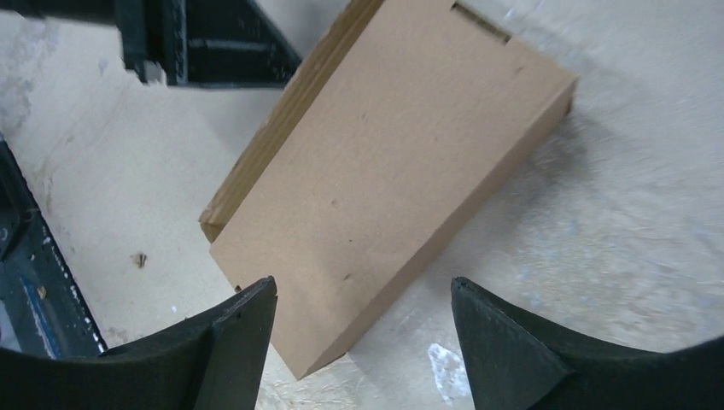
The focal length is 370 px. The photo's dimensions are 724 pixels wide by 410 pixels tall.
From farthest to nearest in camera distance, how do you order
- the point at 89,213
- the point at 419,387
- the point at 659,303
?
1. the point at 89,213
2. the point at 419,387
3. the point at 659,303

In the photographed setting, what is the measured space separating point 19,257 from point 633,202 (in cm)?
57.3

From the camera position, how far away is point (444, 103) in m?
0.156

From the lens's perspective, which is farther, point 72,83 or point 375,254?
point 72,83

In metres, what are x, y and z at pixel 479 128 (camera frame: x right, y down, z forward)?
(0.044, -0.033, 0.149)

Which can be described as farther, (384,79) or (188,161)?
(188,161)

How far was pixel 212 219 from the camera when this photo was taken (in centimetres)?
21.3

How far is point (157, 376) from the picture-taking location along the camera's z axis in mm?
64

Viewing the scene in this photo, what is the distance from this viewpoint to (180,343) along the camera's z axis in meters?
0.077

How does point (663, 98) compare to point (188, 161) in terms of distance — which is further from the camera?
point (188, 161)

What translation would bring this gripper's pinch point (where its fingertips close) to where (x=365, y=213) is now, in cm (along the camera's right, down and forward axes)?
(0.0, -2.5, 2.2)

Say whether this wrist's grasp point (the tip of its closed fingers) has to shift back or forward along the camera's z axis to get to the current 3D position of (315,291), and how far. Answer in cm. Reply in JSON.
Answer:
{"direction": "forward", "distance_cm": 3.2}

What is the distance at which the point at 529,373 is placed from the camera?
0.256 ft

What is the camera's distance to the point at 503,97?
5.72 inches

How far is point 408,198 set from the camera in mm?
161

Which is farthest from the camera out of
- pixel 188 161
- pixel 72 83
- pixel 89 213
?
pixel 72 83

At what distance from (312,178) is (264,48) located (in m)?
0.089

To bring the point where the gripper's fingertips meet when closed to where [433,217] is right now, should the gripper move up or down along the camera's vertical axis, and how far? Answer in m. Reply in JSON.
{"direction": "up", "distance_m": 0.023}

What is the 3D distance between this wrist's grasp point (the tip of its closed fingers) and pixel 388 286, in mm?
26

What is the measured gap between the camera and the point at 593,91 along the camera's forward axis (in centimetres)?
17.6

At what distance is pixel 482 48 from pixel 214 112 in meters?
0.218

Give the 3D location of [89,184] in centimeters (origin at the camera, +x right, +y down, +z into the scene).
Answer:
(-27.8, -2.5, 36.5)

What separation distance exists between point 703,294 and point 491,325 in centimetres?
12.1

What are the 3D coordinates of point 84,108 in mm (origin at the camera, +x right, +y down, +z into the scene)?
(-290, -104, 374)

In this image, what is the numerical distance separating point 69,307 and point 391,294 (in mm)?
362

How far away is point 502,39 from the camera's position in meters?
0.146

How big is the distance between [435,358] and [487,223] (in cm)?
8.0
